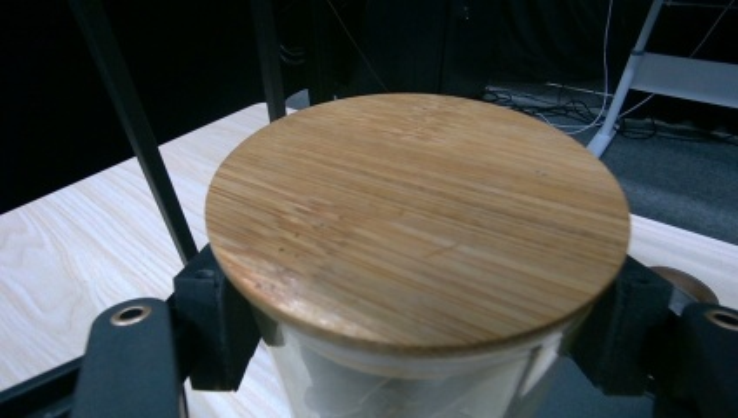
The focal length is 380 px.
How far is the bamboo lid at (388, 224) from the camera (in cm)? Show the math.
Real size ~ 7.4 cm
Edges: (207, 224), (627, 224)
Size in the image = 627 - 207 = 420 px
Distance from the camera = focal length * real size / size in the image = 380 * 7.4 / 420 = 6.7 cm
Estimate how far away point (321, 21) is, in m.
1.435
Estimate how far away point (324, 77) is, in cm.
155.4
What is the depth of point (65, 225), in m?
0.359
